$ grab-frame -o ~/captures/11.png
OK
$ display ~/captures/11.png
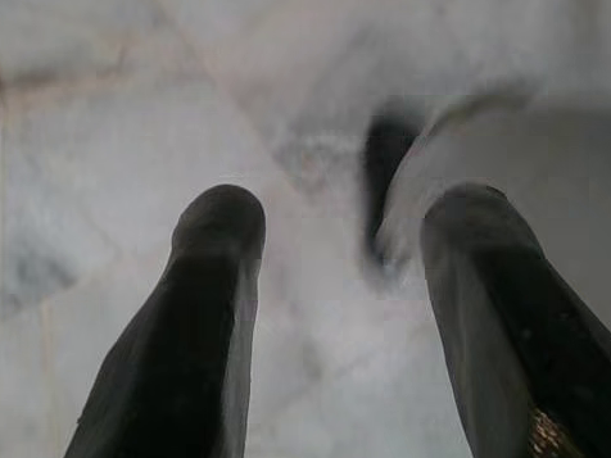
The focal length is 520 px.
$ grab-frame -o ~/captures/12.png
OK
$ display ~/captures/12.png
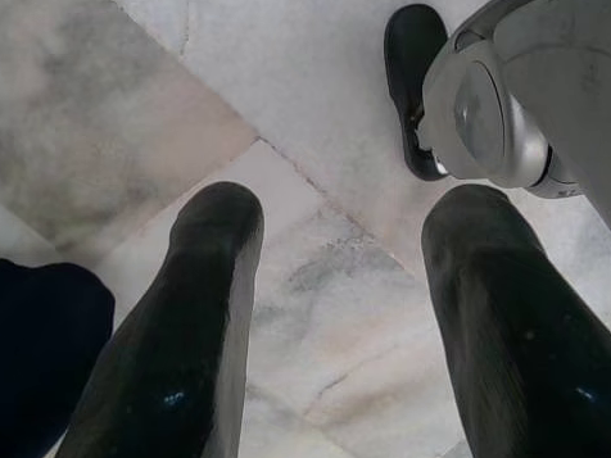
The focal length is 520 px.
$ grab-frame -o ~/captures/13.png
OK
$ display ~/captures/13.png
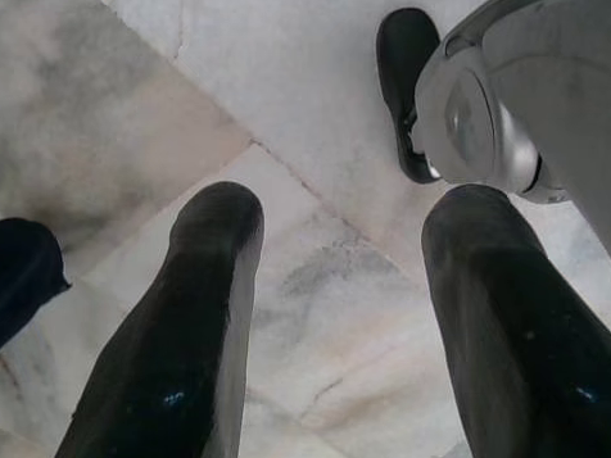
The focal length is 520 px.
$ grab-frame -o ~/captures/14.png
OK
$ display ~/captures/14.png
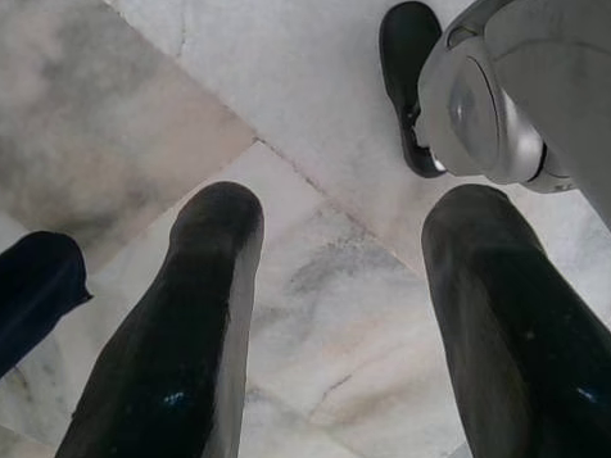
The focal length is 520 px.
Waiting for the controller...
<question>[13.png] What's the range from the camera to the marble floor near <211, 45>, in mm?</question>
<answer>Roughly 538 millimeters from the viewpoint.</answer>
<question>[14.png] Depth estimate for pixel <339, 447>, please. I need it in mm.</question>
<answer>About 745 millimeters from the camera.</answer>
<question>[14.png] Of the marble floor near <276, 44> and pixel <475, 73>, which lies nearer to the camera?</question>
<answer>Pixel <475, 73> is closest.</answer>
